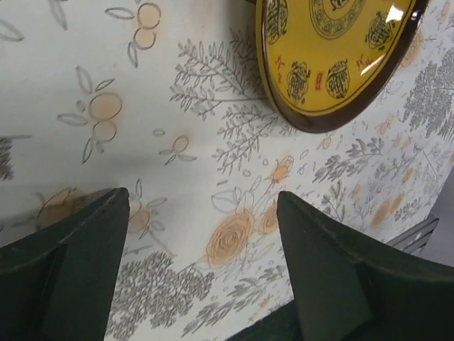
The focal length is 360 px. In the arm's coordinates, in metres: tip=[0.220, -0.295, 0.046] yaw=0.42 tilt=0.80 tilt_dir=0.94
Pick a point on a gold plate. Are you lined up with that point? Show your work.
Gold plate: at (342, 3)
Going straight down, the gripper lands at: (166, 174)
Gap right in the picture ~ 0.113 m
Gap up in the picture ~ 0.068 m
Picture right, in the arm's axes = (cos(yaw), sin(yaw)) = (cos(0.42), sin(0.42)) = (0.913, 0.408)
Picture up, in the arm's axes = (-sin(yaw), cos(yaw)) = (-0.408, 0.913)
Move = gap right * picture right + gap up * picture up = 0.113 * (0.913, 0.408) + 0.068 * (-0.408, 0.913) = (0.075, 0.108) m
Goal = tip + move = (0.220, -0.295) + (0.075, 0.108) = (0.295, -0.187) m
Length of the move = sqrt(0.075**2 + 0.108**2) = 0.131 m
Lined up (within 0.02 m)? 0.131 >= 0.02, so no
